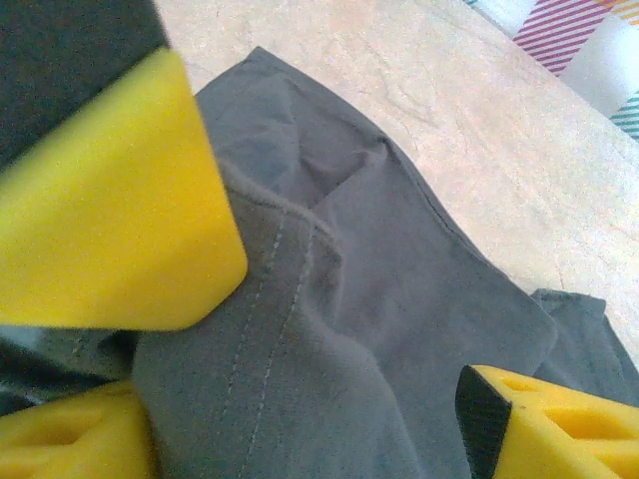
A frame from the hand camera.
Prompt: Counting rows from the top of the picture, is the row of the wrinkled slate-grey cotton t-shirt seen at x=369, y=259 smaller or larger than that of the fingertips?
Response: The row number is smaller for the wrinkled slate-grey cotton t-shirt seen at x=369, y=259.

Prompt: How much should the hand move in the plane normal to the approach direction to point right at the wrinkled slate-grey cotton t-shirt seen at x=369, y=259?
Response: It's 36 mm right and 60 mm down in the gripper's frame.

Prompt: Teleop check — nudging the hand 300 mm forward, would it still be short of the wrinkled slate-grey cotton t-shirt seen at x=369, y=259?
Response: Nope.

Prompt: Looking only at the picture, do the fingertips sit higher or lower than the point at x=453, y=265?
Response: The fingertips are lower in the picture.

